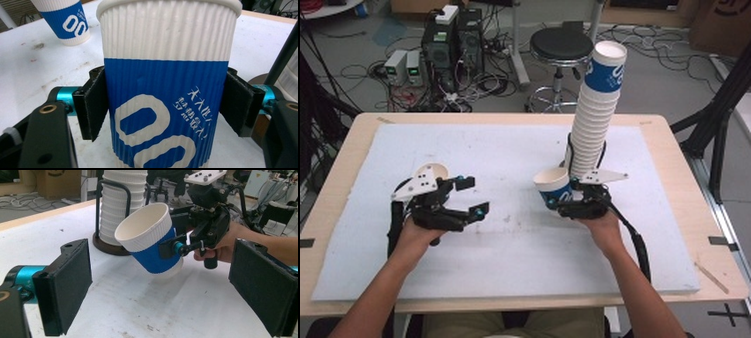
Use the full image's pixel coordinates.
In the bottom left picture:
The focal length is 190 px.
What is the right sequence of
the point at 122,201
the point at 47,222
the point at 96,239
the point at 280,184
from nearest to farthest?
the point at 122,201 < the point at 96,239 < the point at 47,222 < the point at 280,184

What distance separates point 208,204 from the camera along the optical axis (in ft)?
0.899

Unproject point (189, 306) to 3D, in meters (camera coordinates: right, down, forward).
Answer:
(0.058, 0.076, 0.278)

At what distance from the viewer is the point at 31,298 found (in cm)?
7.0

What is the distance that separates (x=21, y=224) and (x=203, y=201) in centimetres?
38.2

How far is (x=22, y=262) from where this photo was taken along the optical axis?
29.2 cm

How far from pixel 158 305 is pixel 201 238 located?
0.357ft

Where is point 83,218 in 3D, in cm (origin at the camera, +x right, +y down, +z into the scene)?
(-16.7, -9.0, 47.8)

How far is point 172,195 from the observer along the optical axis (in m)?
3.296

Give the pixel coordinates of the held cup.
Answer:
(148,241)

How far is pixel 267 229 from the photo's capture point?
2.523 meters

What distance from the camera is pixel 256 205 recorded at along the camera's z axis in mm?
2825

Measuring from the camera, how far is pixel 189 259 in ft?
1.306

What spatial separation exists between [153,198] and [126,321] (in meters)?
2.995

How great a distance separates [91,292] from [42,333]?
0.078 m

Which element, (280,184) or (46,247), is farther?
(280,184)

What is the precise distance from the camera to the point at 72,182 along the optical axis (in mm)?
2437

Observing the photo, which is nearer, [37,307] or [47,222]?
[37,307]
